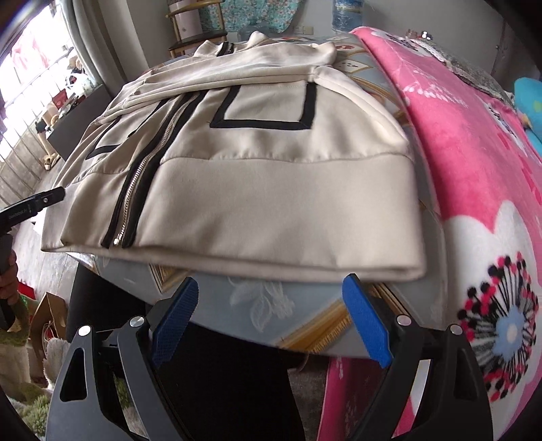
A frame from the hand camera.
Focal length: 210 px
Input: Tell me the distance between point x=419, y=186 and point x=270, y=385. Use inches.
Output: A string stretched from point x=419, y=186 to point x=270, y=385 would measure 8.4 in.
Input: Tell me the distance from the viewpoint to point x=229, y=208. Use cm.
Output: Looking through the camera, point x=229, y=208 is about 14.7 cm away.
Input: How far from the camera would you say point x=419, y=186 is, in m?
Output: Point x=419, y=186 is at a depth of 0.142 m.
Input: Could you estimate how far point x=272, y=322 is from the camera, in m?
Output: In this image, the depth of point x=272, y=322 is roughly 0.121 m.
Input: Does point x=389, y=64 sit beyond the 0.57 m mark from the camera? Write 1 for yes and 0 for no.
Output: 0
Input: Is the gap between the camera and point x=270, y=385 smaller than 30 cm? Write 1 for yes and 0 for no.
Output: 1
